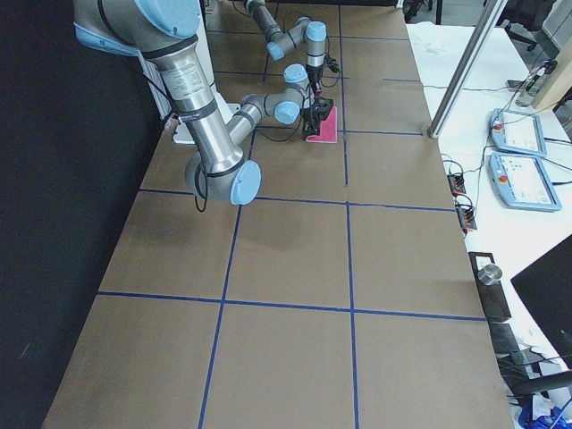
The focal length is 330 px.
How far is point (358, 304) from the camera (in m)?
1.020
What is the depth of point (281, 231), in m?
1.169
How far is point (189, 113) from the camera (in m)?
0.715
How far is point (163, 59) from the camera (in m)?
0.624
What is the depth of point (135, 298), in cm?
103.0
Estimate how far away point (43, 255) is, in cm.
90.2
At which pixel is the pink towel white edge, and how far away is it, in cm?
(328, 134), 143.5 cm
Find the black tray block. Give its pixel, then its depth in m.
(492, 298), 1.066 m
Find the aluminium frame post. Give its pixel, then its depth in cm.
(488, 16), 102.4 cm
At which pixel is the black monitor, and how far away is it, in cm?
(545, 287), 88.2 cm
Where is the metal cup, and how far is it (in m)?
(488, 274), 1.081 m
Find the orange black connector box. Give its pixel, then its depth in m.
(456, 180), 1.381 m
